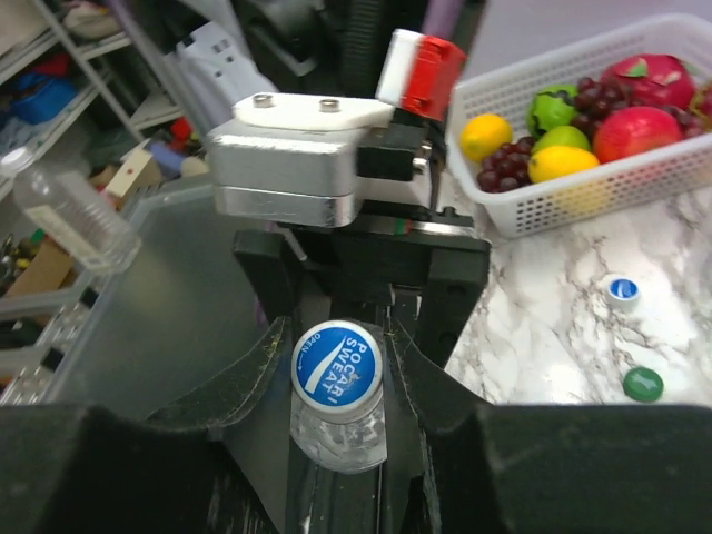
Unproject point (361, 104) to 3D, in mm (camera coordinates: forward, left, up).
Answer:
(122, -1, 46)

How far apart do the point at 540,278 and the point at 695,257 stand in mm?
155

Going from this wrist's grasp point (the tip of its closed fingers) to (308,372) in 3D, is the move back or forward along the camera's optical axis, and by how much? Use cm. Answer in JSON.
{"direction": "back", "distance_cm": 1.9}

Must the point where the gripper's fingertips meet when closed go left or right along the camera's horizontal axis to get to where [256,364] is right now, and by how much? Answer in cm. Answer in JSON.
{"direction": "left", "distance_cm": 1.7}

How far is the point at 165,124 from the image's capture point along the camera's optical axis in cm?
231.5

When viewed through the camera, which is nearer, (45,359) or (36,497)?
(36,497)

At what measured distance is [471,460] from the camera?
34mm

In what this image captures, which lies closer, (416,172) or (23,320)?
(416,172)

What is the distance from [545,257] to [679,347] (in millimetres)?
161

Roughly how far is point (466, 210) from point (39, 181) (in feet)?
2.043

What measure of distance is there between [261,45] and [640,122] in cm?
40.4

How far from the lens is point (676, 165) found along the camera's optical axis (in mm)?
450

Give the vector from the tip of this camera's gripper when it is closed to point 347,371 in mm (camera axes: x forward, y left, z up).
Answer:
(-19, -3, -11)

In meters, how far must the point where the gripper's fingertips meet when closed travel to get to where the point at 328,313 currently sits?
0.089

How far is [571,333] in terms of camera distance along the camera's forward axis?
1.447ft

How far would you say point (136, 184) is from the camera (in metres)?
1.775

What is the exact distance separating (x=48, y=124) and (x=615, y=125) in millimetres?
2581

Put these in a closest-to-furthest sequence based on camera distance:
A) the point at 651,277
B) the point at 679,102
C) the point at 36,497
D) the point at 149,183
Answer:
1. the point at 36,497
2. the point at 651,277
3. the point at 679,102
4. the point at 149,183

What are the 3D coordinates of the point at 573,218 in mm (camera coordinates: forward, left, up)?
(514, -254, 60)

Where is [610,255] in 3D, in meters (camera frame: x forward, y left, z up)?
(0.484, -0.281, 0.016)

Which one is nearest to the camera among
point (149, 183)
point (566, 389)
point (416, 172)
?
point (416, 172)

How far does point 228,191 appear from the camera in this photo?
0.120 m

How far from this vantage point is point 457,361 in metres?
0.461

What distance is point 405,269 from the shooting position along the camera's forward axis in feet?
0.613

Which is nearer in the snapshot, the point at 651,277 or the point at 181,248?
the point at 651,277

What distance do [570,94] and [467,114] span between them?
0.136m

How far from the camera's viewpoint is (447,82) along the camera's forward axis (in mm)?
113
